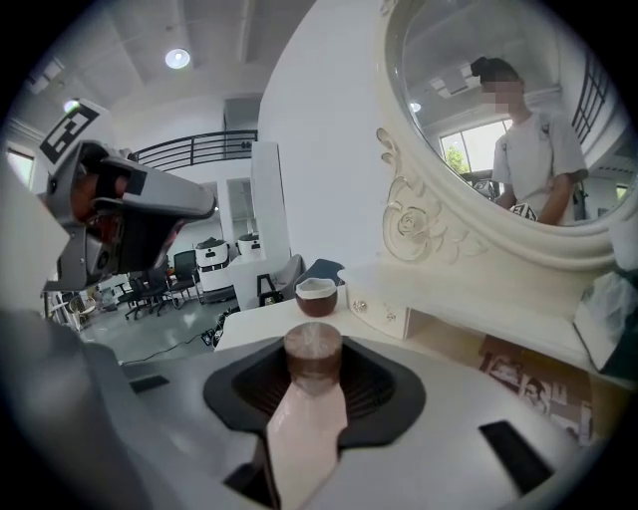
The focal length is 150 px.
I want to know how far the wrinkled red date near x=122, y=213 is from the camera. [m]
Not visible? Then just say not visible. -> not visible
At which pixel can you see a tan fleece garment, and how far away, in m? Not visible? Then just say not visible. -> not visible
How far into the scene is the small container near x=314, y=360, counting from the camera? [m]
Not visible? Then just say not visible. -> 0.08 m
